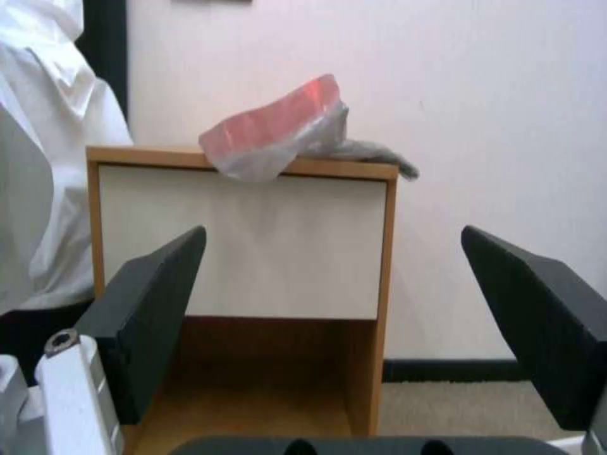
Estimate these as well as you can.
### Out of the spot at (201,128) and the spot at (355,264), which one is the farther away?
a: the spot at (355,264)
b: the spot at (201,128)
b: the spot at (201,128)

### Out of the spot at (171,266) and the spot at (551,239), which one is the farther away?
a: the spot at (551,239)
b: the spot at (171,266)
a: the spot at (551,239)

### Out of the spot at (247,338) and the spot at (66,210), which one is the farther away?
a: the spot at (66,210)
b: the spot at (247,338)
b: the spot at (247,338)

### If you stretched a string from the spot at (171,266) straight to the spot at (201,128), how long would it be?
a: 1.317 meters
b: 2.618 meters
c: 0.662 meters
c: 0.662 meters

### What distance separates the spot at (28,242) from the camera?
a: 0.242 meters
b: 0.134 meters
a: 0.242 meters

